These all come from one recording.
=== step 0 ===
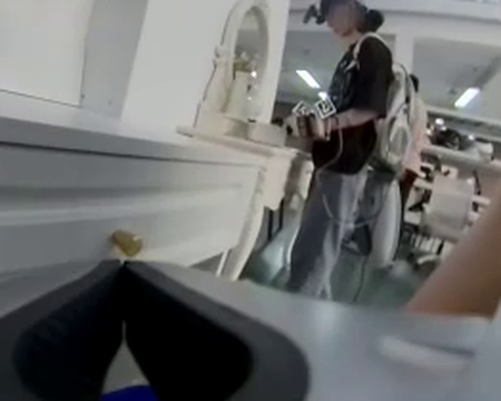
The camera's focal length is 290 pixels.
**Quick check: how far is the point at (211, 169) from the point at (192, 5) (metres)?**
1.042

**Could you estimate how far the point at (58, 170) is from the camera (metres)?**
0.164

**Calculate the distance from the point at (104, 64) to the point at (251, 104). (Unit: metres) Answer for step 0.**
1.233

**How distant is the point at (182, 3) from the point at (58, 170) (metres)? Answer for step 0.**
1.126

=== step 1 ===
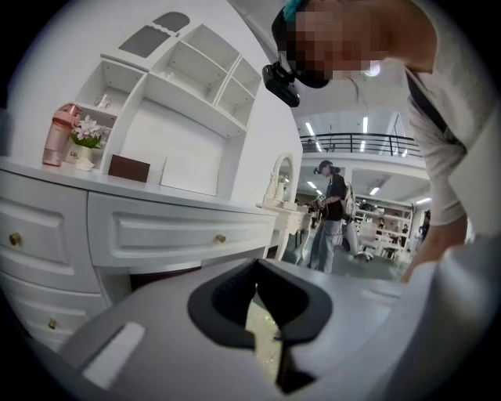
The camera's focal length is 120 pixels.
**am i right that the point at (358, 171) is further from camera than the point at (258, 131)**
Yep.

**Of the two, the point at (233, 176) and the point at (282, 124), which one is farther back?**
point at (282, 124)

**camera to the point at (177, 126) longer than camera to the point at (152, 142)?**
Yep.

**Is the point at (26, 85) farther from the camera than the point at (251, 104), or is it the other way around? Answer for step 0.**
point at (251, 104)

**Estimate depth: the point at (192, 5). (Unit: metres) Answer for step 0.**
1.038

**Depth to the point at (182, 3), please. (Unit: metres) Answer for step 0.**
0.977

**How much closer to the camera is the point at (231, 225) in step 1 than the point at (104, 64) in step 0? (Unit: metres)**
0.279

